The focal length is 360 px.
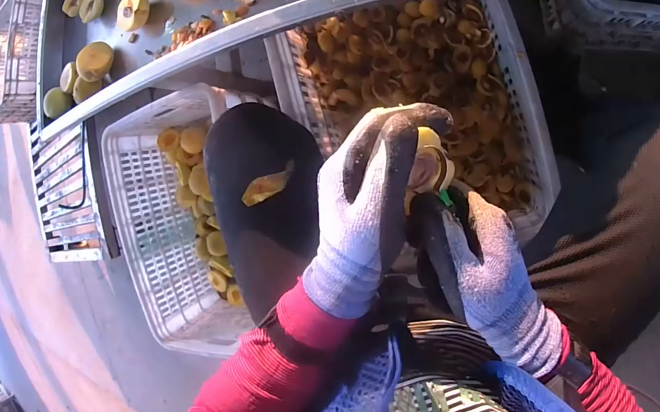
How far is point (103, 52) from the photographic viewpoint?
0.431m

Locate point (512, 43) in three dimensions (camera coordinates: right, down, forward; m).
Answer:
(0.235, -0.210, 0.382)

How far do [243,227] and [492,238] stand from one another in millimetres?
287

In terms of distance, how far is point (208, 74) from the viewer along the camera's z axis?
2.291 feet

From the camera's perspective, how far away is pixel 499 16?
39.0cm

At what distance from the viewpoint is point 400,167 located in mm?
195

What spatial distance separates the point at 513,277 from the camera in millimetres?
208

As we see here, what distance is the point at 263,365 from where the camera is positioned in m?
0.261

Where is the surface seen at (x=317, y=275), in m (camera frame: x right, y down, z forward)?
(-0.009, 0.049, 0.246)

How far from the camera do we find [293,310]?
253 millimetres

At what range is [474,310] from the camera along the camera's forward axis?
211 millimetres

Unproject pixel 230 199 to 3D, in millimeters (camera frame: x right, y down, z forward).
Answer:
(-118, -7, 410)

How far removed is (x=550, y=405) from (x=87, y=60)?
0.656 m

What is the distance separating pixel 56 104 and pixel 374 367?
2.127 ft

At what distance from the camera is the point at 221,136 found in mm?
415
